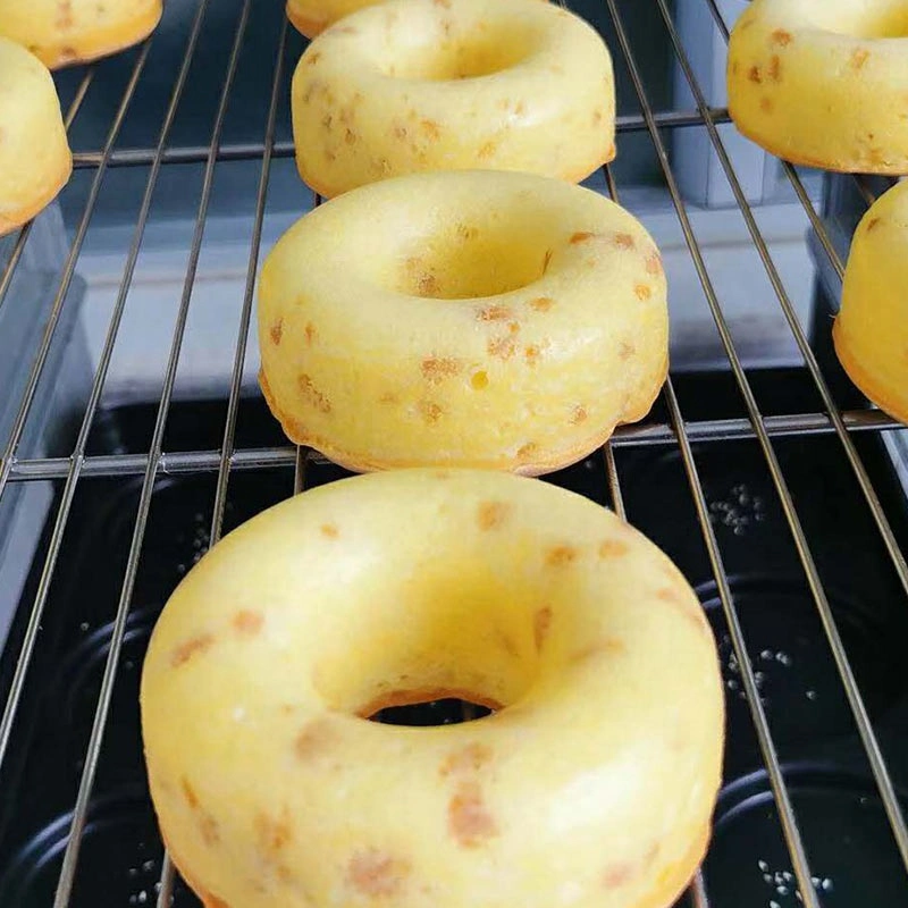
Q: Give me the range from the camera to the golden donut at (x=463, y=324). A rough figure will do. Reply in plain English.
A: Its depth is about 37cm.
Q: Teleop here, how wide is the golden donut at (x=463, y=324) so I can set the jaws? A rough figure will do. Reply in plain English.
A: Around 7cm, I'd say.
